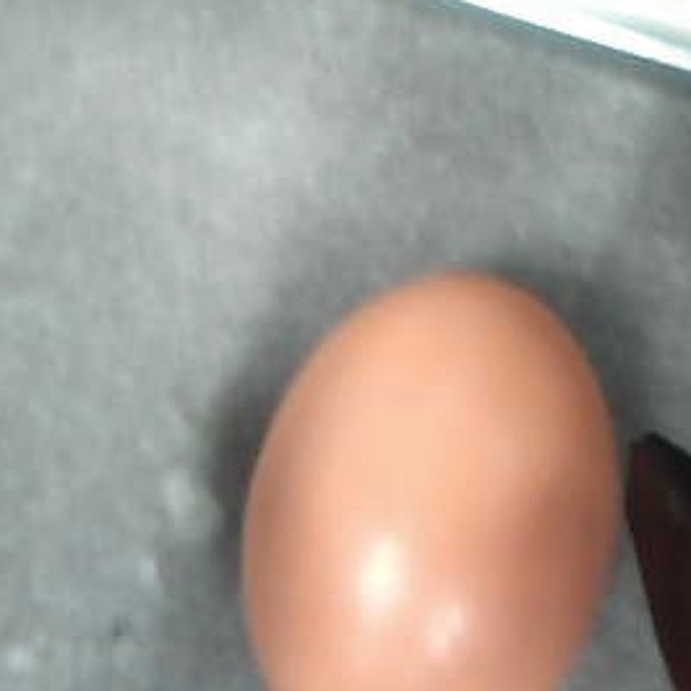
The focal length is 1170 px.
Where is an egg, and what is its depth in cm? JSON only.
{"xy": [434, 517], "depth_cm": 13.2}
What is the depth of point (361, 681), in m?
0.131
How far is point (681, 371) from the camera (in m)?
0.167
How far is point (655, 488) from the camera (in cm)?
11.4
